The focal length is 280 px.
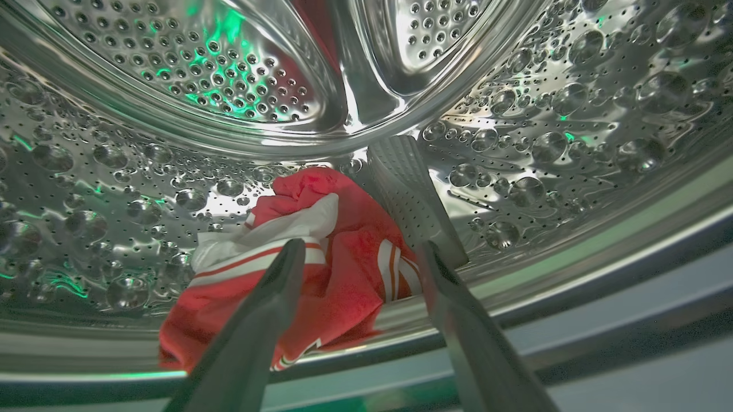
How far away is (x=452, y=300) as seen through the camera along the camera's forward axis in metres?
0.075

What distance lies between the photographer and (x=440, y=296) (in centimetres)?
7.8

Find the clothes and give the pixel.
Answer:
(349, 274)
